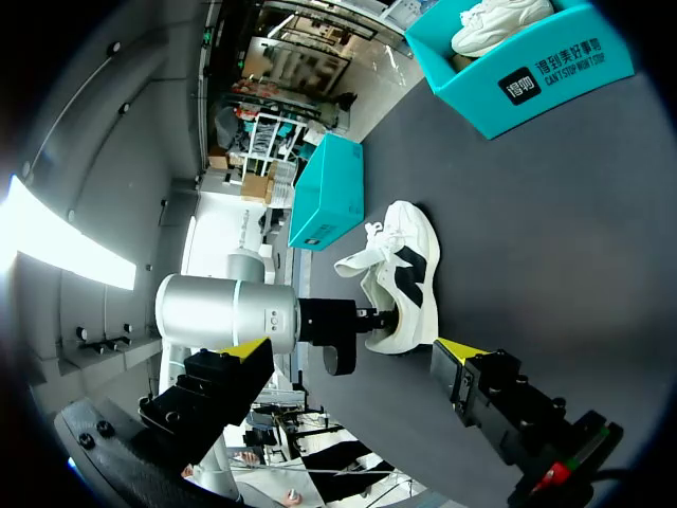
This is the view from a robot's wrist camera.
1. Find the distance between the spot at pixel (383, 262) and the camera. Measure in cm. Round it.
36
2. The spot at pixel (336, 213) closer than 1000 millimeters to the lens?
Yes.
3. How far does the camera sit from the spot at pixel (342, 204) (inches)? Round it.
24
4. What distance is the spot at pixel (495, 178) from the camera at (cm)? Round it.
28
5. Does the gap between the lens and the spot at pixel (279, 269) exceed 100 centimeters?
Yes.
